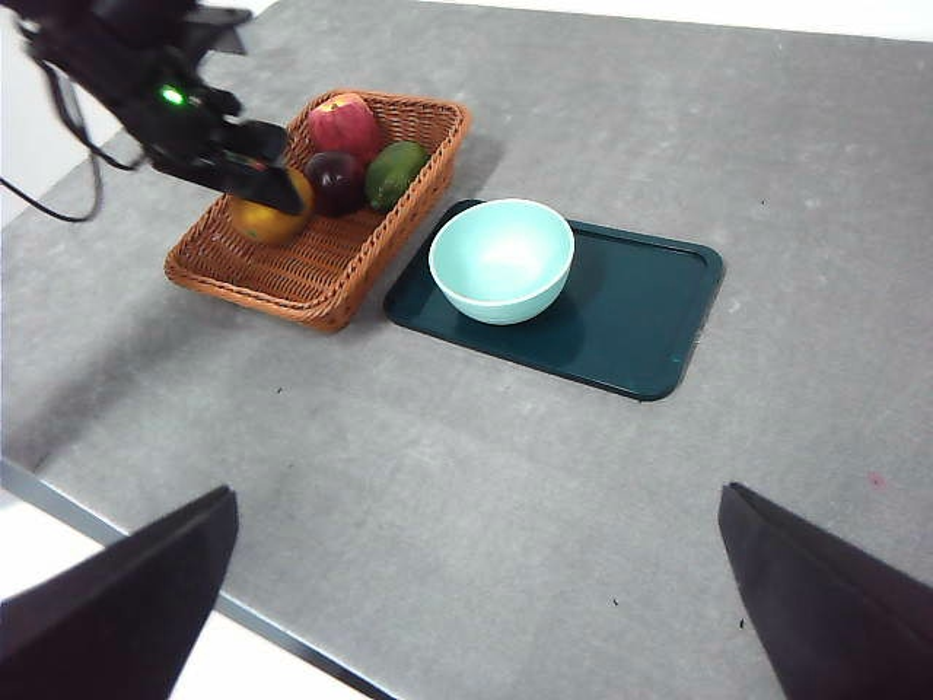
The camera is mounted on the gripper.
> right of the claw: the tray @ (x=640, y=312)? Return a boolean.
True
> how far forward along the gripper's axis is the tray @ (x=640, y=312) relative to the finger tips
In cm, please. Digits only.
41.2
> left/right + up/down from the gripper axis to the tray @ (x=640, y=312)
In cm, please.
right 13.4, then down 9.7
